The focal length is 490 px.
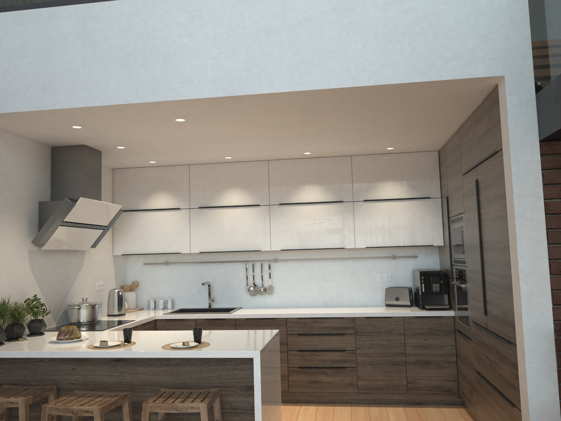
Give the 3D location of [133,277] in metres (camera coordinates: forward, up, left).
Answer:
(5.51, -0.76, 1.66)

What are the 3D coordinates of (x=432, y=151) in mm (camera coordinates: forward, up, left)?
(4866, 595, -1523)

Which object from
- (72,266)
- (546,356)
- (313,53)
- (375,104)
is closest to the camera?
(546,356)

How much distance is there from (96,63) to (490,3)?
8.08 ft

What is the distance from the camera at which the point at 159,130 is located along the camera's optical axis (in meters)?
3.79

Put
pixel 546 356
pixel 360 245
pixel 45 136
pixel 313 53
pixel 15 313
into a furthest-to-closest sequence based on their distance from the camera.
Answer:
pixel 360 245
pixel 45 136
pixel 15 313
pixel 313 53
pixel 546 356

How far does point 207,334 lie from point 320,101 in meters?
1.82

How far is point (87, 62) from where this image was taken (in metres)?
3.18

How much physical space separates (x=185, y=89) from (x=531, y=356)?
2542mm

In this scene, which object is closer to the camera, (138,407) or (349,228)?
(138,407)

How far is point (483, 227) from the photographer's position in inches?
133

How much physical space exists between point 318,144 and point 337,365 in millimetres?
2066

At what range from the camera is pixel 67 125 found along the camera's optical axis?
3579 millimetres

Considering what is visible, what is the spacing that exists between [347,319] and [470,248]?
54.6 inches

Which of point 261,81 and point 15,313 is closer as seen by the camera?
point 261,81

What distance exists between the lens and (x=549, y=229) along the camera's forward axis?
2.70 meters

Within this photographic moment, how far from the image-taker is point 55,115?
10.9ft

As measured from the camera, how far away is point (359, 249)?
5.19 metres

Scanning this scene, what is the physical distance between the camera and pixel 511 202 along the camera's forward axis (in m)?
2.76

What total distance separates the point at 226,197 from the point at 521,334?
318 centimetres

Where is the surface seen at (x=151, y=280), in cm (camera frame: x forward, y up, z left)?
(548, -79, 146)

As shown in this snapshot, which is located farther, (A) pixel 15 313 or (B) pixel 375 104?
(A) pixel 15 313

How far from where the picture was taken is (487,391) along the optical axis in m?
3.44
